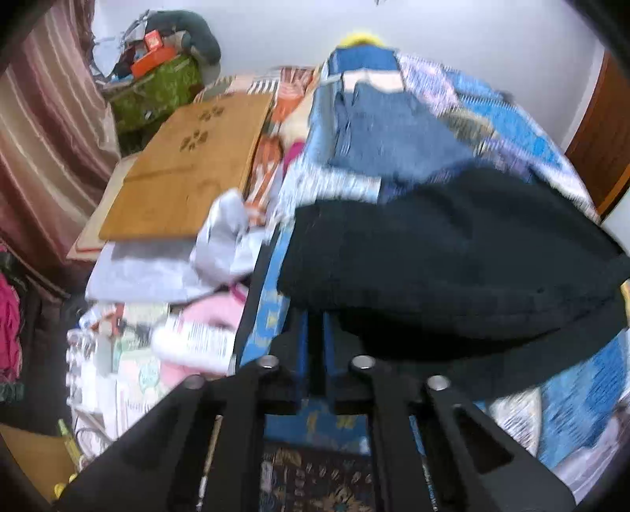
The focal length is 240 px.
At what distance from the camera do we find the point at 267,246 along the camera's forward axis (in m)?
0.25

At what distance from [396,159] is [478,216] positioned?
0.20 metres

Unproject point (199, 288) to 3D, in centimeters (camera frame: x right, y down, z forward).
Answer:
(-20.1, 5.9, 38.0)

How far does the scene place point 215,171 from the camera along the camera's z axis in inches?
16.06

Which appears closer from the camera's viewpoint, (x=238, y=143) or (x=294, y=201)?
(x=294, y=201)

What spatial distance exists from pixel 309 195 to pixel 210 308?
22.3 cm

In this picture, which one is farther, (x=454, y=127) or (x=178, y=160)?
(x=178, y=160)

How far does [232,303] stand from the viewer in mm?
334

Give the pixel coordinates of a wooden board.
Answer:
[189, 166]

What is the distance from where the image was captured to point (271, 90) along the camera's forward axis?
0.70m

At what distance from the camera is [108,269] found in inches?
16.10

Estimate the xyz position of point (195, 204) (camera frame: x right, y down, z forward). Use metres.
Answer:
(-0.206, -0.084, 0.371)

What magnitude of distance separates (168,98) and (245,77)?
52.6cm

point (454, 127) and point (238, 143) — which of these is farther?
point (238, 143)

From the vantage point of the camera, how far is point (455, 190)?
205 mm

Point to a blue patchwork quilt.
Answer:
[523, 138]

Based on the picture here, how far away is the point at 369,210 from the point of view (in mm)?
205

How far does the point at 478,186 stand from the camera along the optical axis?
0.20m

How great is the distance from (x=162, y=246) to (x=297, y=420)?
42.4cm

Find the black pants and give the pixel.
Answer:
[452,252]
